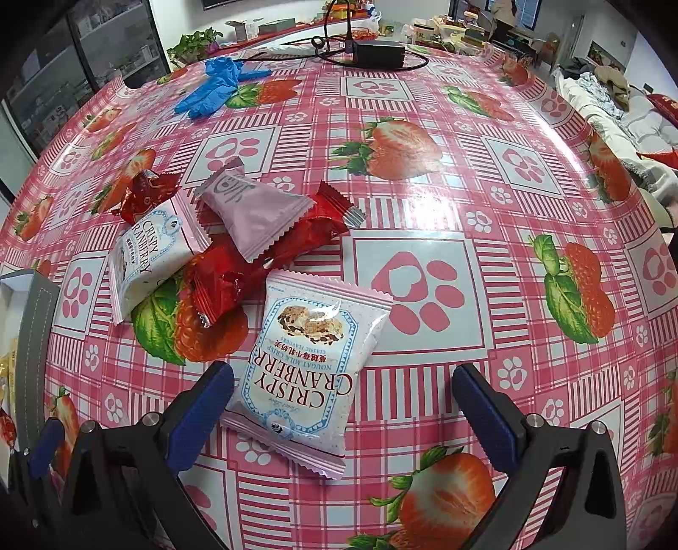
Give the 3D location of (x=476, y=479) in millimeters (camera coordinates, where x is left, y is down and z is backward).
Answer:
(-66, 93, -89)

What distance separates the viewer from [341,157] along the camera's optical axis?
169mm

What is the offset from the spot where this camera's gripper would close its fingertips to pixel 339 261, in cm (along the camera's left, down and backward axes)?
(0.2, -5.1, -0.6)

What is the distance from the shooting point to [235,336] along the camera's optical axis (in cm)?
11.9

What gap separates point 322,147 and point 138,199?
0.454 feet

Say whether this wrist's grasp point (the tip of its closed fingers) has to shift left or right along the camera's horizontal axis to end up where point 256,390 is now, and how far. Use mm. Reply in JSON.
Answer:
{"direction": "left", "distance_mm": 36}

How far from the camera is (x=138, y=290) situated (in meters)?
0.117

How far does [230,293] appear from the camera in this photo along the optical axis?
0.114 meters

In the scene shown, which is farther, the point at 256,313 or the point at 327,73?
the point at 327,73

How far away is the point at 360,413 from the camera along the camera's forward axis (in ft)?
0.346

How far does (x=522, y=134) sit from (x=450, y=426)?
0.294 m

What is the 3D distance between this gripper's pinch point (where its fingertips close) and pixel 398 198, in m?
0.101

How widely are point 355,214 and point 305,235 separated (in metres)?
0.030

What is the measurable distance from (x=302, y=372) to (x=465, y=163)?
0.185 meters

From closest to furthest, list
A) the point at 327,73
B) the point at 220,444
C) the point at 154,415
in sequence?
the point at 154,415
the point at 220,444
the point at 327,73

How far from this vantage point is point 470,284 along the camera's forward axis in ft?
0.424

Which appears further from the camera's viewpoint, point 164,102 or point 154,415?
point 164,102

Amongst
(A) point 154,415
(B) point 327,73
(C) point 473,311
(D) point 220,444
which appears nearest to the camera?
(A) point 154,415

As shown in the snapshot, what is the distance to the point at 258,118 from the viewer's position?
7.82 inches

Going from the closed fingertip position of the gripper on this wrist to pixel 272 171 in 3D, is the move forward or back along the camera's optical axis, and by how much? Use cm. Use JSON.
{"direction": "forward", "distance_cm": 3.6}

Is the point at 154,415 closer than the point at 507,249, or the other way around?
the point at 154,415

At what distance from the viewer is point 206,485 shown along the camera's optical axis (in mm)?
88

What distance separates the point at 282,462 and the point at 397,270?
0.109 m

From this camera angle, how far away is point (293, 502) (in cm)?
8.7

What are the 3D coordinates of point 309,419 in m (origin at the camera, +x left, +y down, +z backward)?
(0.012, 0.052, -0.093)

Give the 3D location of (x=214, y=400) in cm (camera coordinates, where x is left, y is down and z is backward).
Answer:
(4.9, 4.3, -8.6)

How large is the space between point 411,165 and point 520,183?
0.096 m
